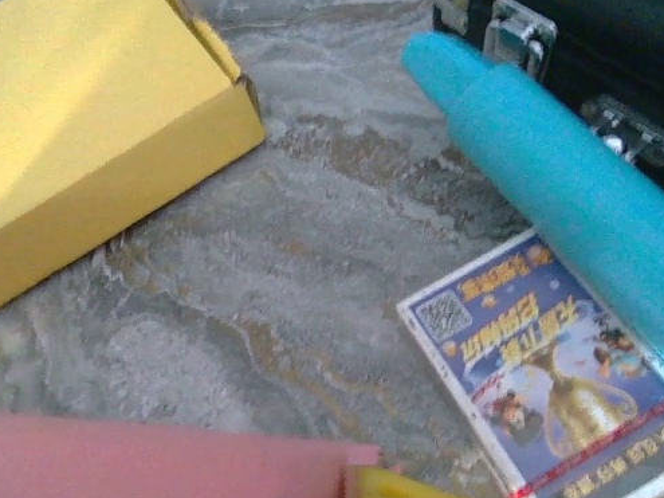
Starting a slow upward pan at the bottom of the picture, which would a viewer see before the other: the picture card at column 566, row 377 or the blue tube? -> the picture card
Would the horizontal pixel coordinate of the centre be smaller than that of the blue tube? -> yes
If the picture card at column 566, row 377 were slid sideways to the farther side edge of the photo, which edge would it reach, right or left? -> left
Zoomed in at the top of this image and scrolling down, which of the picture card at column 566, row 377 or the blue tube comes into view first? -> the blue tube
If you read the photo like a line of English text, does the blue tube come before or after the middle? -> after
